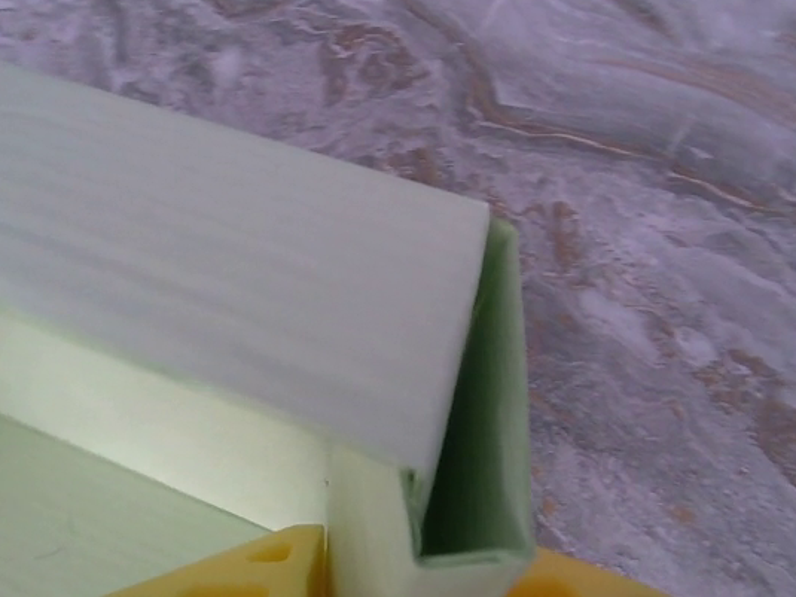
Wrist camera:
How far left or right, up or down, and forward or back must the fingertips move to reach the marble?
12.5cm to the right, 4.6cm up, 20.6cm forward.

